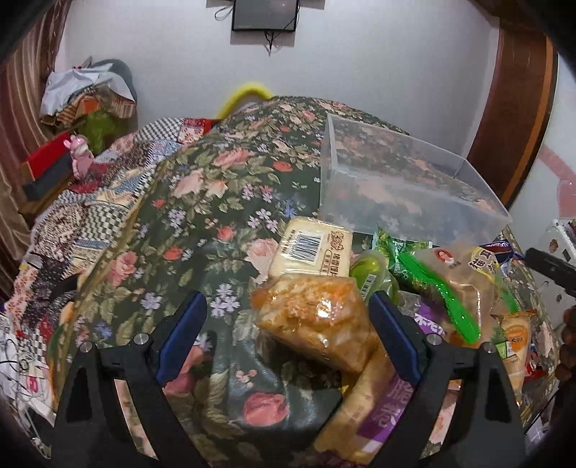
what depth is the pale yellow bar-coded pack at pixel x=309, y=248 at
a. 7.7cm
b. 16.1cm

b

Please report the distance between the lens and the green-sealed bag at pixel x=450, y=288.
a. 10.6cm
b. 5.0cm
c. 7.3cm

a

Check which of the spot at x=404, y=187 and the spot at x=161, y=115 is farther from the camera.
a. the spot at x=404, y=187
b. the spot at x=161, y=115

b

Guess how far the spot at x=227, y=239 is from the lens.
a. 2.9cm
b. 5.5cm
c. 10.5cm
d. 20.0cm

d

